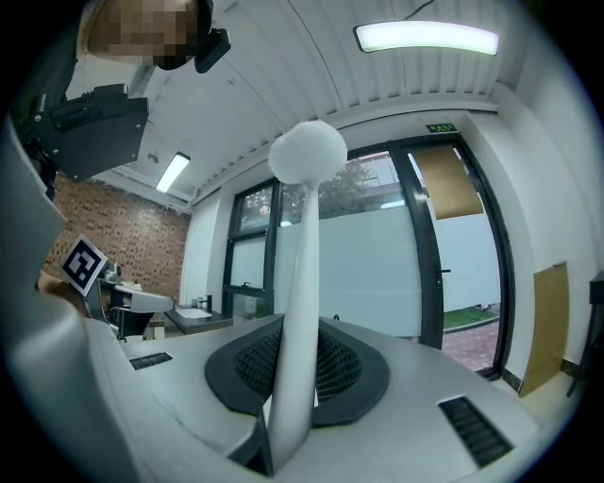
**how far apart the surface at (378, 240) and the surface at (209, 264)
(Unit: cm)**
Best guess: 246.8 centimetres.

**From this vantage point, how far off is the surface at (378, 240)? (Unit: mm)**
Its depth is about 1380 millimetres.

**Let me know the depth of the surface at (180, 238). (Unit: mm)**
About 2768 millimetres.

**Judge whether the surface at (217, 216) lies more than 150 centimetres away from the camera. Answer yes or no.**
yes

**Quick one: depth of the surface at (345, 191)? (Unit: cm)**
Looks like 169.6 centimetres.

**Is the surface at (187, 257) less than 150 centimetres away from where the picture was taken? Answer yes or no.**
no

